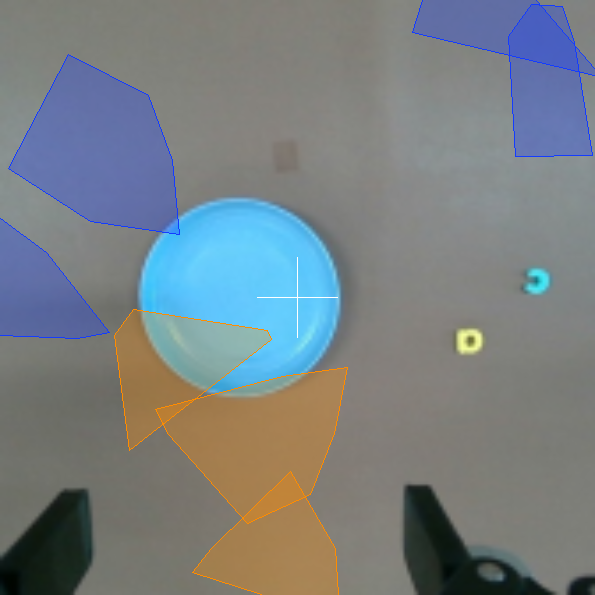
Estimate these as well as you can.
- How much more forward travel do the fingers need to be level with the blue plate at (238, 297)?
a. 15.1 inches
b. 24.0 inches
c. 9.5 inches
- a
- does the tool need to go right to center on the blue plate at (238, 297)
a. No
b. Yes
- a
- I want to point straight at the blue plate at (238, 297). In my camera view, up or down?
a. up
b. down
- a
